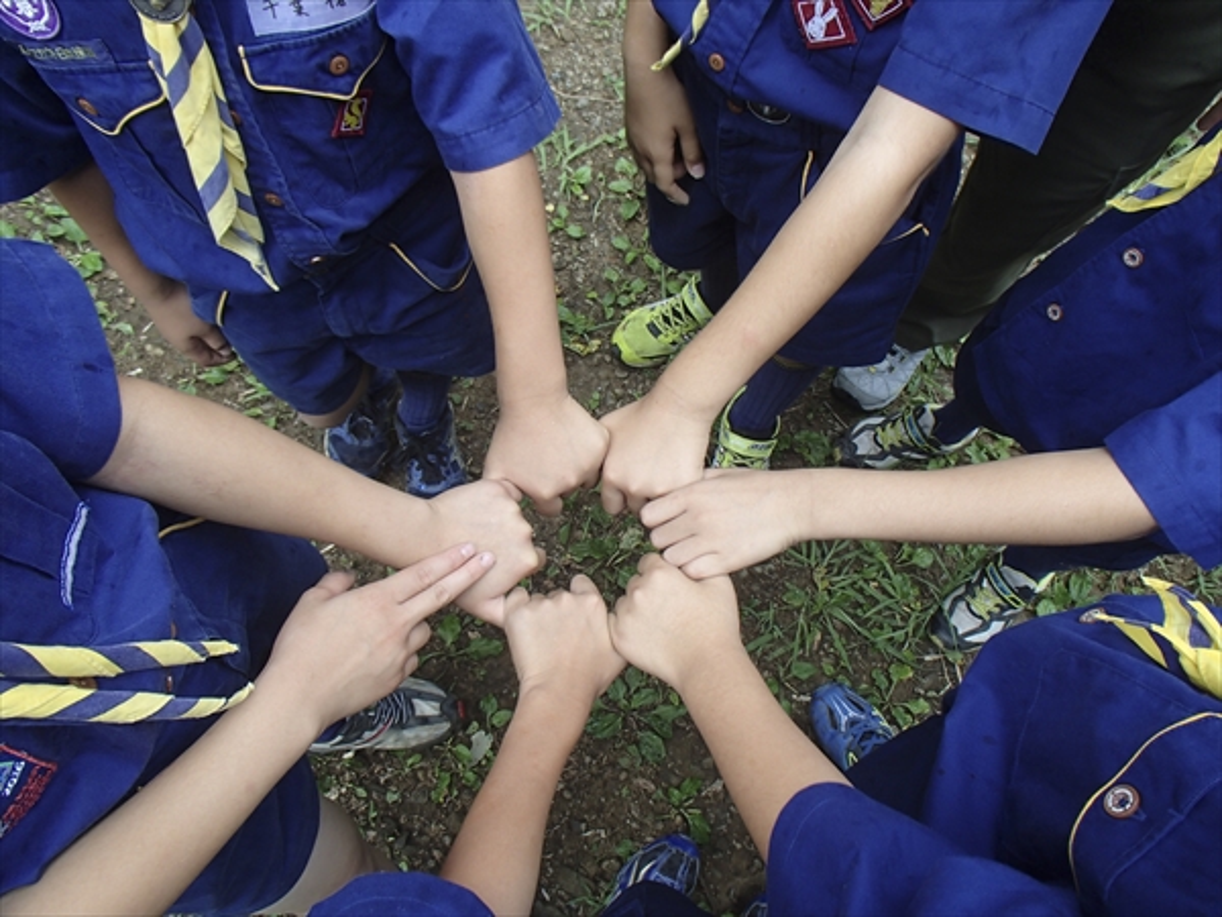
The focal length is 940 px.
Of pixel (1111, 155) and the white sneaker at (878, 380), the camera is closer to pixel (1111, 155).
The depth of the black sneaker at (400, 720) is 3ft.
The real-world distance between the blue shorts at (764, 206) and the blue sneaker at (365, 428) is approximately 2ft.
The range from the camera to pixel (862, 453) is 4ft.
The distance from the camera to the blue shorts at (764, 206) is 3ft.
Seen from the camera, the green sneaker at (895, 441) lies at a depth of 4ft.
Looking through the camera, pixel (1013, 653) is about 2ft away.
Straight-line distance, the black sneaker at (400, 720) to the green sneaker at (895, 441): 2ft.
